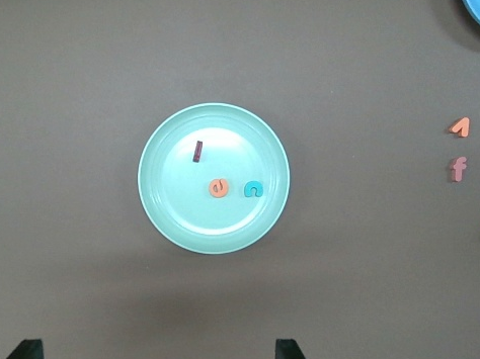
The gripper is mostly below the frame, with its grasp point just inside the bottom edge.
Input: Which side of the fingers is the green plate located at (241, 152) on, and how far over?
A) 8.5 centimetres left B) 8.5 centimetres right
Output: B
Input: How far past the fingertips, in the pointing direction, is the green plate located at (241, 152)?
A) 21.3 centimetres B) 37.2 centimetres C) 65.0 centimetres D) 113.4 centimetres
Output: B
